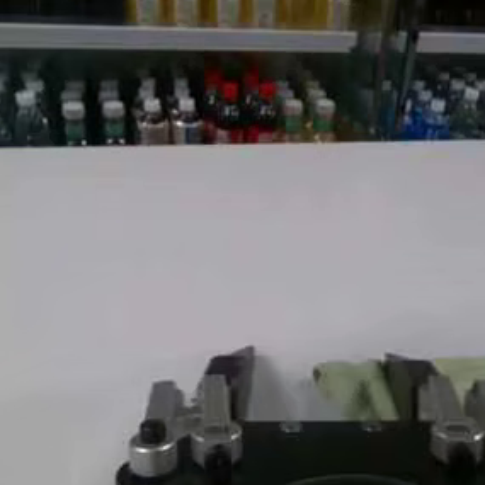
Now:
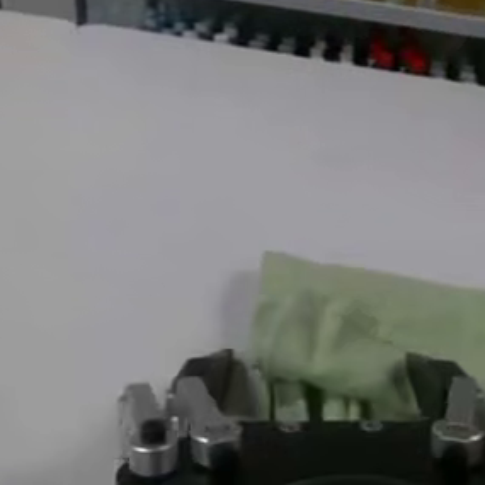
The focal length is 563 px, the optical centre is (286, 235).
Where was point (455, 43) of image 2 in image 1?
[297, 56]
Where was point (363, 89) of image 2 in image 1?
[322, 186]
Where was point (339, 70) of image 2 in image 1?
[273, 161]
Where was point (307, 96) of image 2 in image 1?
[260, 221]
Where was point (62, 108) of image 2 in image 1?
out of view
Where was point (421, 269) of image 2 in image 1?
out of view
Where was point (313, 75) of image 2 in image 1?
[245, 178]
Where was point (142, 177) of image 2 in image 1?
out of view
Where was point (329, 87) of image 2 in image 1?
[278, 195]
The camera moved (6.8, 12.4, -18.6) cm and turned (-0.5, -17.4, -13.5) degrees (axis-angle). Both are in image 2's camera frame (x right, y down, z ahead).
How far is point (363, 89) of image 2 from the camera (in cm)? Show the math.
In image 1: (322, 186)
Lens distortion: small
With the camera's turn undone = (322, 186) rotated by (0.5, 17.4, 13.5) degrees = (513, 209)
Shift in x = 513 - 363 = 150 px
Pixels from centre = 513 - 286 = 227 px
Depth = (focal length · move right - pixels from centre · move ahead) / shift = (563 · 6.8 - 227 · (-18.6)) / 150 = (3828.4 - (-4222.2)) / 150 = 8050.6 / 150 = 53.7 cm
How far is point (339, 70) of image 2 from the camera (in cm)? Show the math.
In image 1: (273, 161)
Lens distortion: small
With the camera's turn undone = (273, 161) rotated by (0.5, 17.4, 13.5) degrees = (466, 172)
Shift in x = 466 - 339 = 127 px
Pixels from centre = 466 - 286 = 180 px
Depth = (focal length · move right - pixels from centre · move ahead) / shift = (563 · 6.8 - 180 · (-18.6)) / 127 = (3828.4 - (-3348)) / 127 = 7176.4 / 127 = 56.5 cm
